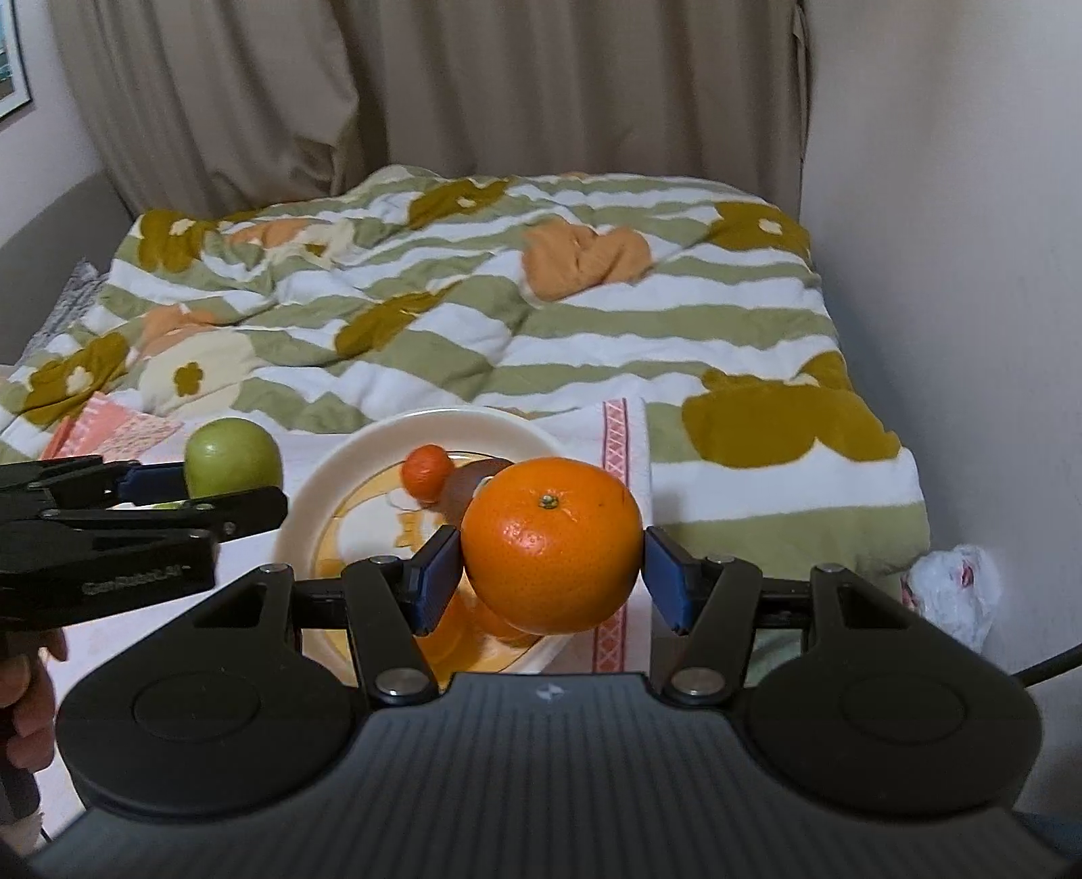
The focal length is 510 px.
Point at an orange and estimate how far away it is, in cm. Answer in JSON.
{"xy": [554, 529], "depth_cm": 12.5}
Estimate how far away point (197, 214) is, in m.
1.255
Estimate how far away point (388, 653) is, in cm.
6.5
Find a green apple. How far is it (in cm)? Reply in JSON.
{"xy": [230, 453], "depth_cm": 18.4}
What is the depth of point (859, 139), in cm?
70.9
